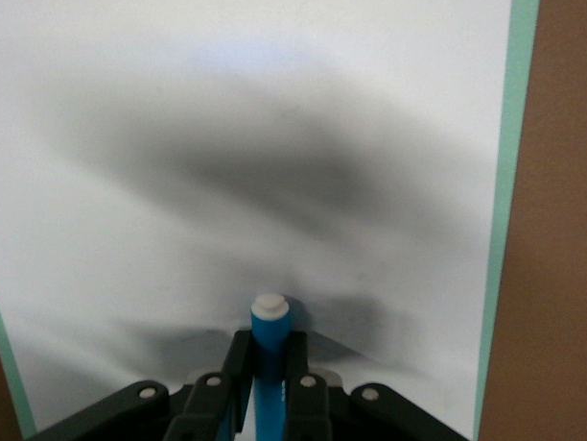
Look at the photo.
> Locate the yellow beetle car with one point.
Not in the image.
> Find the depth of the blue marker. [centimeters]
14.7
